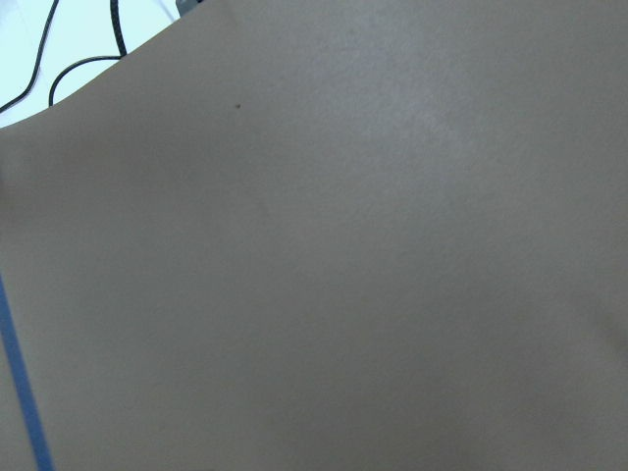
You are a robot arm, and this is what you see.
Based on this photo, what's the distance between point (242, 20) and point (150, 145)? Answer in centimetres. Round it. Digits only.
10
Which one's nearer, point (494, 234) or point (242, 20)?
point (494, 234)
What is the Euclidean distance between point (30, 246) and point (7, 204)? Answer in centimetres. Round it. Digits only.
4
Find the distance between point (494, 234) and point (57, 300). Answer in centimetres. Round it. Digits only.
25
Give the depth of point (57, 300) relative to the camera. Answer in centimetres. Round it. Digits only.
27
